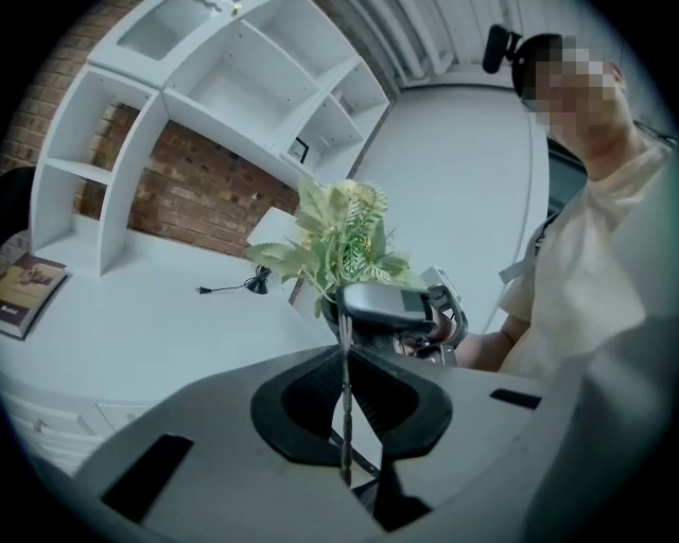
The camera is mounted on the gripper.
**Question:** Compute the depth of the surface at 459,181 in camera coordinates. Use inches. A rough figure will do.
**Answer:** 24 in or so.

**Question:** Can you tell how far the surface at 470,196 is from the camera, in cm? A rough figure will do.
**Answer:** Depth: 58 cm.

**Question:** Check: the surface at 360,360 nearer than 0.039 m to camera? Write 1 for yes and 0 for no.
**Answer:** 0

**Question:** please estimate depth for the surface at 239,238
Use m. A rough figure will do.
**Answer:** Approximately 0.69 m.

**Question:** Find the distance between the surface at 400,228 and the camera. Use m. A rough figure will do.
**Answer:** Depth: 0.77 m.

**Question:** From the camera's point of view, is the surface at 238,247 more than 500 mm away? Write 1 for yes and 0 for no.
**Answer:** 1

